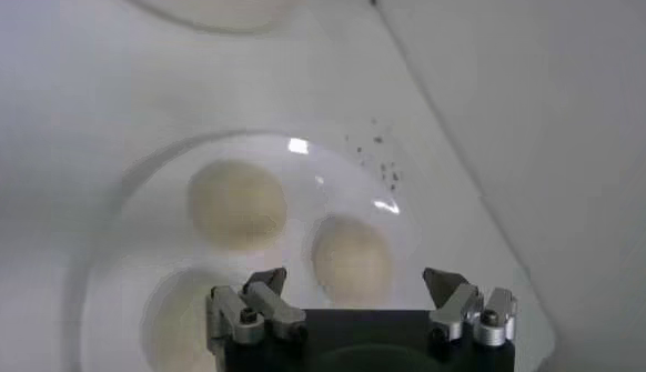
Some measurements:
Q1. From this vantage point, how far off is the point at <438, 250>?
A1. about 45.5 cm

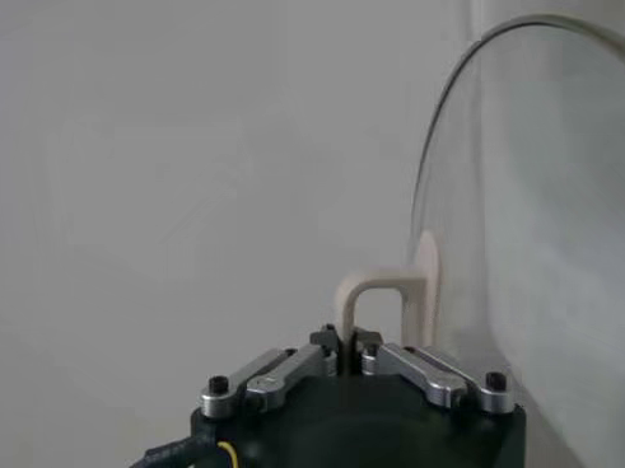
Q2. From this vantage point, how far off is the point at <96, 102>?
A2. about 52.7 cm

